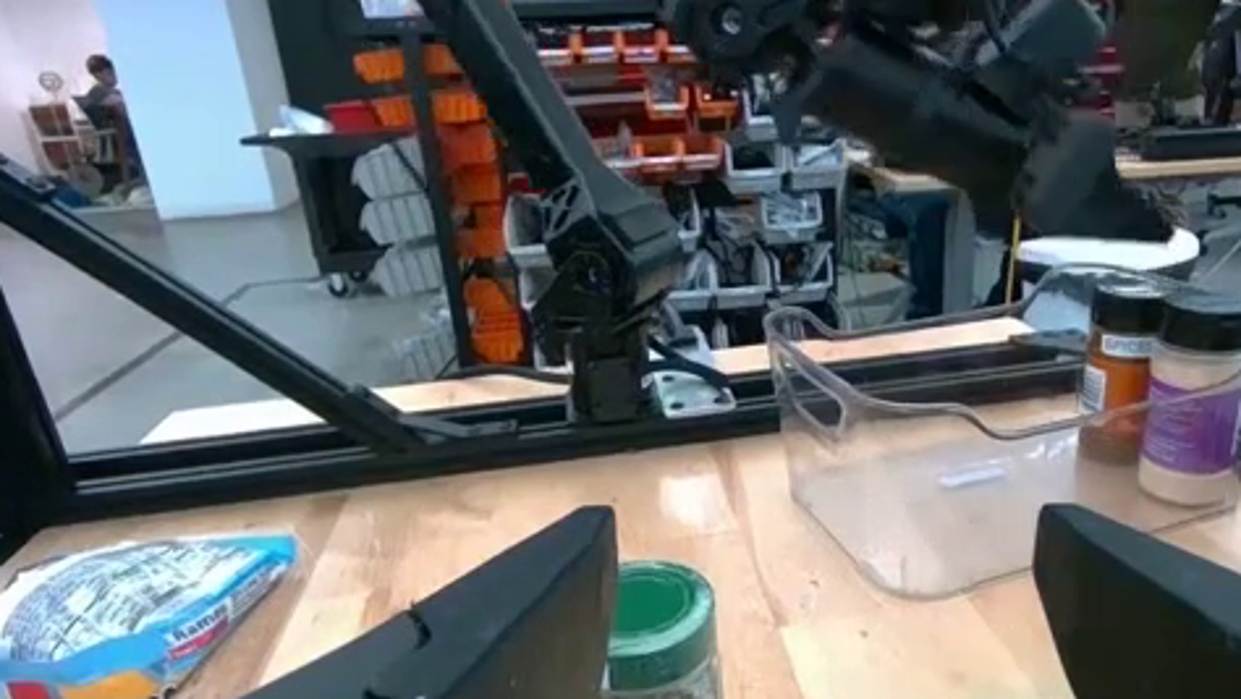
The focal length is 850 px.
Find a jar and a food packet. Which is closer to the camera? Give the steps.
Jar: pixel (1200, 357), depth ≈ 43.5 cm
Food packet: pixel (106, 619), depth ≈ 36.0 cm
Comparison: 36.0 < 43.5
Closer: food packet
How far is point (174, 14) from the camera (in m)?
4.274
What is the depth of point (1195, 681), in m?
0.075
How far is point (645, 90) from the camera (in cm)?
206.1
